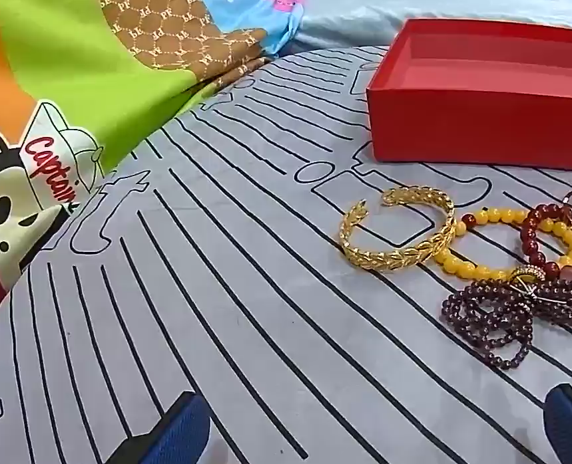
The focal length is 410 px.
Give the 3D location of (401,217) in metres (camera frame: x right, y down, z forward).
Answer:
(0.060, -0.008, 0.209)

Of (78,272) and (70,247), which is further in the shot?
(70,247)

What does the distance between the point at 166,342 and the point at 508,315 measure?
149 mm

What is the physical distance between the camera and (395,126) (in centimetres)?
23.1

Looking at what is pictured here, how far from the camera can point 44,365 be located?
0.185 m

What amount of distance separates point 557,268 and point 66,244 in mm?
299

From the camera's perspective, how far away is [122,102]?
0.376m

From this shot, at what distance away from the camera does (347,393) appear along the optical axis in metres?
0.140

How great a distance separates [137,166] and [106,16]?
0.737 ft

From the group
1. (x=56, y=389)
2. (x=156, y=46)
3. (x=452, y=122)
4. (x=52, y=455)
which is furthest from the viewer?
(x=156, y=46)

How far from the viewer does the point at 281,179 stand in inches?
10.41

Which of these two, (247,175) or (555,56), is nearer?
(247,175)

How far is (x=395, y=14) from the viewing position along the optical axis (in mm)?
501

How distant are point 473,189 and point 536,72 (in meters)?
0.239

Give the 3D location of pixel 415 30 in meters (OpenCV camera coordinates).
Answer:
(0.128, -0.223, 0.390)

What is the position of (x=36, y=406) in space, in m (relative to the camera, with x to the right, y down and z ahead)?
(-0.132, 0.081, 0.166)

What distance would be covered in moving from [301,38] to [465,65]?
0.276 meters

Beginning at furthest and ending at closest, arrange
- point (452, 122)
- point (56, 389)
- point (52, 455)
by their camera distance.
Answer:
point (452, 122), point (56, 389), point (52, 455)

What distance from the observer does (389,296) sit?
0.558 feet

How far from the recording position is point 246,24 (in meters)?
0.530

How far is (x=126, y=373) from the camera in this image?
172 mm

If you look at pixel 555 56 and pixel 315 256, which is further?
pixel 555 56

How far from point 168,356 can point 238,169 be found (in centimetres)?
15.3
